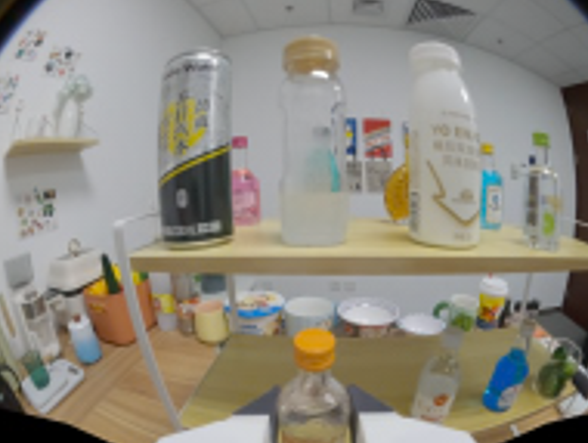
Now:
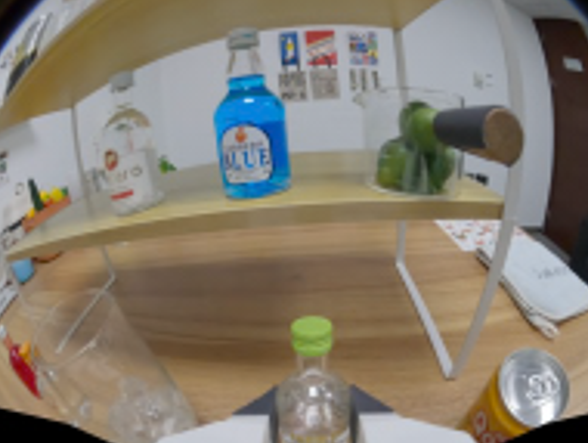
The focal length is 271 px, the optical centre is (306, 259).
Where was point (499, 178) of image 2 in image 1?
hidden
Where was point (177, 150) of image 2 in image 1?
hidden
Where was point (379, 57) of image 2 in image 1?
hidden
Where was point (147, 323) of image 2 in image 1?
out of view
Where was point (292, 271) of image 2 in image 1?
hidden
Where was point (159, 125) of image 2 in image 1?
hidden
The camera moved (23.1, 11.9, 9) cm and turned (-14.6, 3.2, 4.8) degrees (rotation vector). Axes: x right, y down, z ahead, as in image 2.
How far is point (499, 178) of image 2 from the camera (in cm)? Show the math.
Match in image 1: hidden, so can't triangulate
Depth by eye: about 184.0 cm
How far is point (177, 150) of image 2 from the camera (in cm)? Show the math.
Match in image 1: hidden, so can't triangulate
Depth by eye: about 180.5 cm
